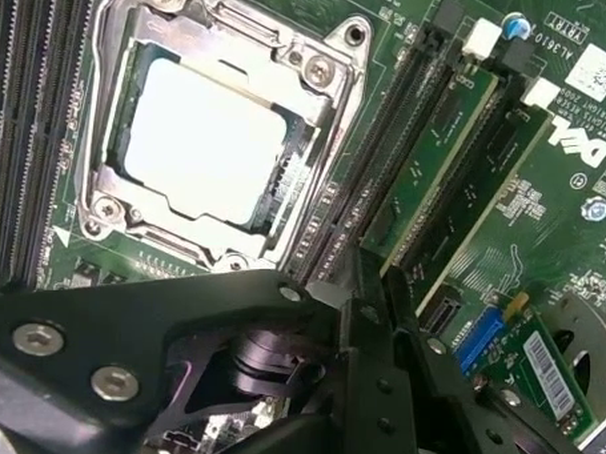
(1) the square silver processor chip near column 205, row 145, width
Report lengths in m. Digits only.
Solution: 0.044
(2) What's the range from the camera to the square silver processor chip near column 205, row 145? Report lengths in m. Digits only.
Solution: 0.161
